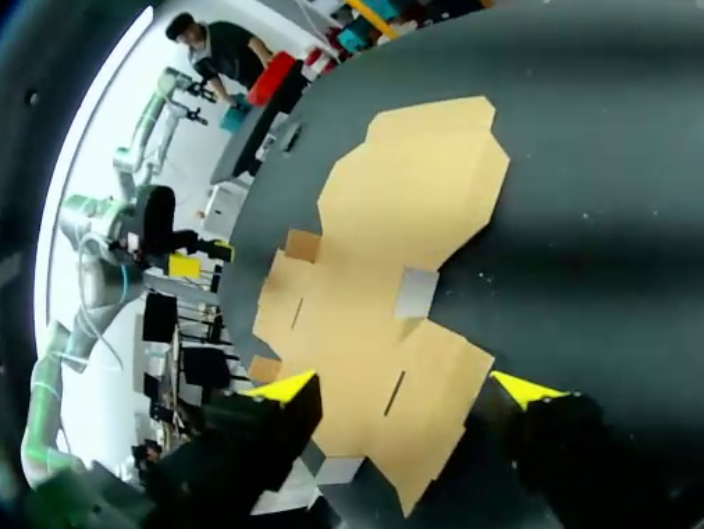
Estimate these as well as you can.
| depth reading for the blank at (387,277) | 27 centimeters |
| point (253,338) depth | 48 centimeters |
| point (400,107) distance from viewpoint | 35 centimeters |
